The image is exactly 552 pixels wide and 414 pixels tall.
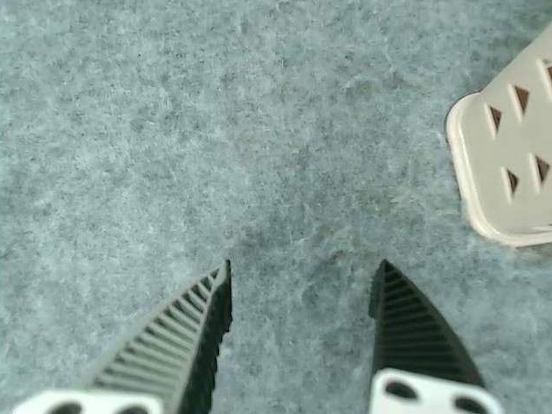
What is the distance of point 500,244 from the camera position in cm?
16.0

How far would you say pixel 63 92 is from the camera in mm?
176

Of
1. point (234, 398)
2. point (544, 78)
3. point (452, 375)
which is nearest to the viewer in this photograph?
point (452, 375)

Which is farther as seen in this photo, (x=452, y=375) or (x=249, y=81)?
(x=249, y=81)

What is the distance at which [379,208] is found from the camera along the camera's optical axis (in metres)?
0.164

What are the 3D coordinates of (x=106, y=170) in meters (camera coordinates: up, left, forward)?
(0.016, 0.072, 0.169)

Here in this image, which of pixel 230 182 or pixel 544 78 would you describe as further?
pixel 230 182

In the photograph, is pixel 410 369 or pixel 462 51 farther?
pixel 462 51

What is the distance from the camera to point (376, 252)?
161mm

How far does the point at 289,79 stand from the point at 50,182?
0.112m

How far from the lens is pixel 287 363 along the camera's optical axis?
156 mm

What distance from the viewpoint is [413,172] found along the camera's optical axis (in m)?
0.165

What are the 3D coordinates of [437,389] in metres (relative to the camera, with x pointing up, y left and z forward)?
(-0.035, -0.031, 0.075)

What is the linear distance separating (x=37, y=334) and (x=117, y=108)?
100 mm

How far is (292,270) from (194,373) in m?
0.077

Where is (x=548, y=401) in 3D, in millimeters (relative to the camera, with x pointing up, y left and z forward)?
(-76, -106, 152)

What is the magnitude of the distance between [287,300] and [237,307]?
0.82 inches

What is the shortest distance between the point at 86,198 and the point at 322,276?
0.343ft

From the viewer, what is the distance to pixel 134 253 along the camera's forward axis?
16.4 centimetres

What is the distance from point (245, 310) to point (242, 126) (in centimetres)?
7.8

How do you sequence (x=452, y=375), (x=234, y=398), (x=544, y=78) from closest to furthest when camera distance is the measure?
(x=452, y=375) → (x=544, y=78) → (x=234, y=398)

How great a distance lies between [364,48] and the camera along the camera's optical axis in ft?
0.571

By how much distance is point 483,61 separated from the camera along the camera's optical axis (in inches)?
6.74
